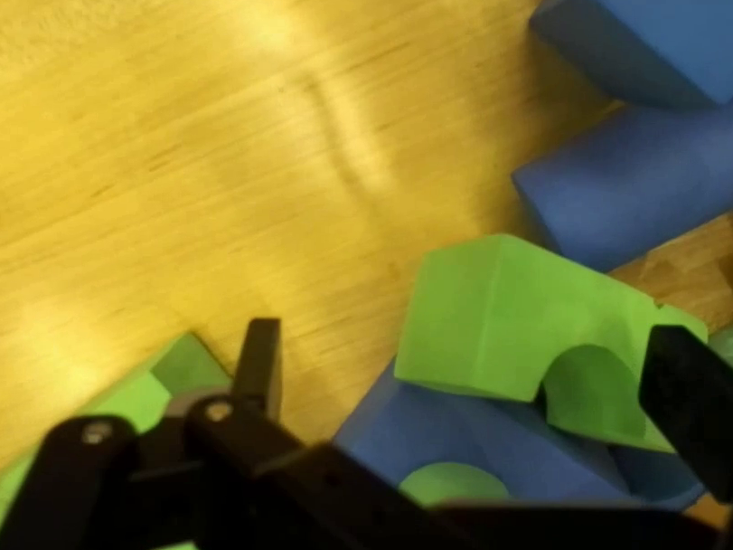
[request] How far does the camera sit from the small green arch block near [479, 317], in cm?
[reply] Roughly 15.5 cm
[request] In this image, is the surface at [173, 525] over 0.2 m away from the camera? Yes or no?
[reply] No
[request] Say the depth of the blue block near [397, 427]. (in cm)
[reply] Roughly 19.8 cm
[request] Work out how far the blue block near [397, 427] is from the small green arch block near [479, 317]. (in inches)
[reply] Roughly 2.3 in
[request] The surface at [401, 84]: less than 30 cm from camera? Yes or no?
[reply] Yes
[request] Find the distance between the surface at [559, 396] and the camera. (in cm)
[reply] Roughly 19.7 cm
